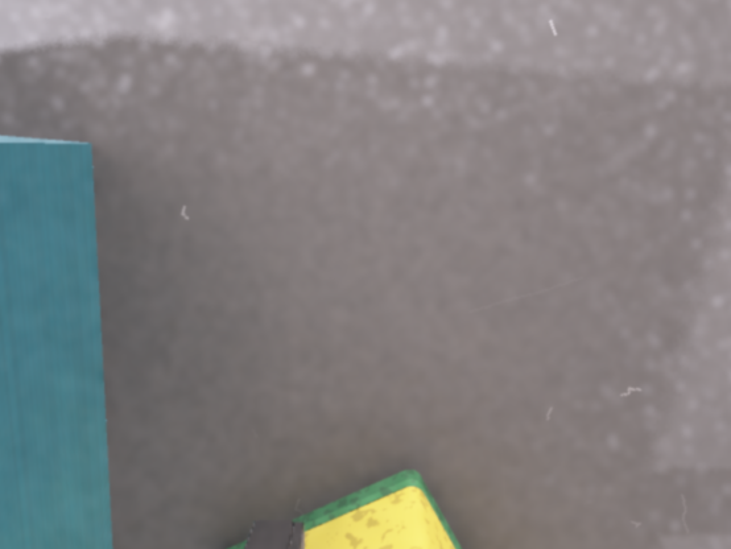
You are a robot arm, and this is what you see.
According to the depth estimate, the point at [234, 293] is 122 mm from the camera.
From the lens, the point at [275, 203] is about 117 mm away.
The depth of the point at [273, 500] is 135 mm.
